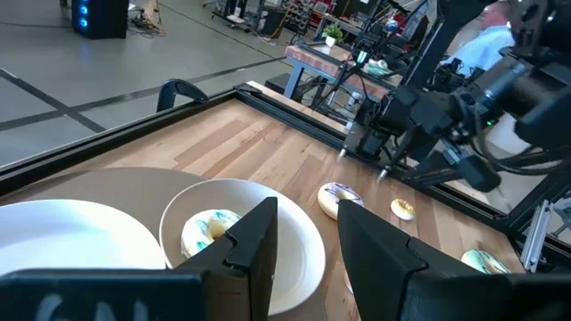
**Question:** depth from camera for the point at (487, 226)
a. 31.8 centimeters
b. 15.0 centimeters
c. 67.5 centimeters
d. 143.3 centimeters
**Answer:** c

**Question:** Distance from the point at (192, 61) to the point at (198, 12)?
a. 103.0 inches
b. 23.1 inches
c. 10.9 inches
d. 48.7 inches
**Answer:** a

